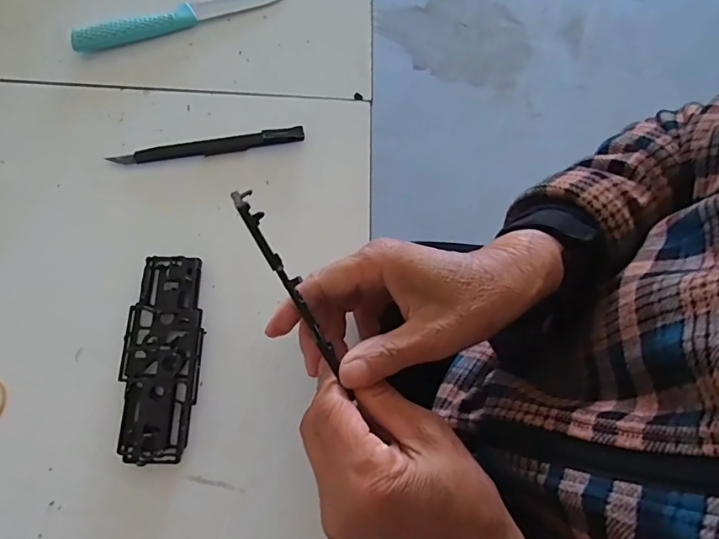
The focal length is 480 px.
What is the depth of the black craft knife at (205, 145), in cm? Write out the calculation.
Edges: (111, 162), (303, 134)
Real size across the line of sight ~ 14.6 cm
Size in the image = sqrt((303 - 111)**2 + (162 - 134)**2) = 194 px
Distance = focal length * real size / size in the image = 480 * 14.6 / 194 = 36.1 cm
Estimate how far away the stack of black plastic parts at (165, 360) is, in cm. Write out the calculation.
Edges: (171, 257), (147, 465)
Real size across the line of sight ~ 13.4 cm
Size in the image = sqrt((171 - 147)**2 + (465 - 257)**2) = 209 px
Distance = focal length * real size / size in the image = 480 * 13.4 / 209 = 30.8 cm
